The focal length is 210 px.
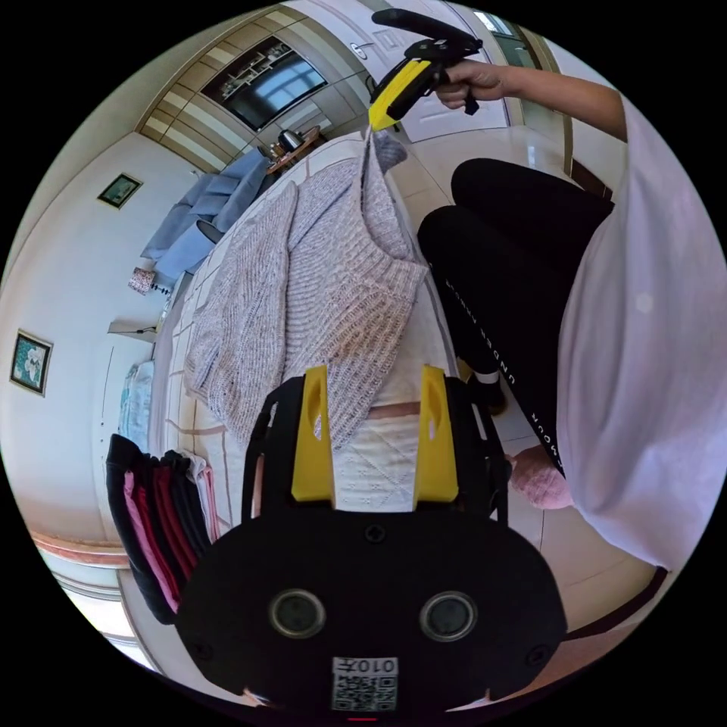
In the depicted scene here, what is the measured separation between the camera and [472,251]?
0.268 metres

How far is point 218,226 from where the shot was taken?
55.68 inches

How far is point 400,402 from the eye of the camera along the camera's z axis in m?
0.211

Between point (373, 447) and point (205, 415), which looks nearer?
point (373, 447)

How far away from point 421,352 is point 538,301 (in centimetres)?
17.1

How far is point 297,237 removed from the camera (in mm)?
319

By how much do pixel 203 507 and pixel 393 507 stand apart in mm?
420

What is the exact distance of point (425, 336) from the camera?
226 mm

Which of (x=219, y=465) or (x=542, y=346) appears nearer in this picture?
(x=542, y=346)

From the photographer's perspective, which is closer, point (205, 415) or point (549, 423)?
point (549, 423)

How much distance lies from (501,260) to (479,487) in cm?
30.7

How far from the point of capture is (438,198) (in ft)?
3.149

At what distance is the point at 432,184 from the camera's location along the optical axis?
39.62 inches

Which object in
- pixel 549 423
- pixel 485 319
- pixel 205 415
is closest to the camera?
pixel 549 423

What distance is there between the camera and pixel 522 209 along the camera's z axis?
210mm

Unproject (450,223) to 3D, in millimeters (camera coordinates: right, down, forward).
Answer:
(143, -248, 291)

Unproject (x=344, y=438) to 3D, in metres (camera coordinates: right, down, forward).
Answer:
(-0.021, 0.067, 0.209)

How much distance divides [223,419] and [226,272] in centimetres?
47.3

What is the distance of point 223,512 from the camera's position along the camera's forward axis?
30.9 centimetres

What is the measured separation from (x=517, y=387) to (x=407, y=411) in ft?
0.543

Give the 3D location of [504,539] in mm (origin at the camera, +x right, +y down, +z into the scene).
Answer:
(39, 47, 41)

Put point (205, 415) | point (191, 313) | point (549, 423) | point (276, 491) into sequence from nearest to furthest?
1. point (276, 491)
2. point (549, 423)
3. point (205, 415)
4. point (191, 313)

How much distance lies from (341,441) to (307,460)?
14.3 cm
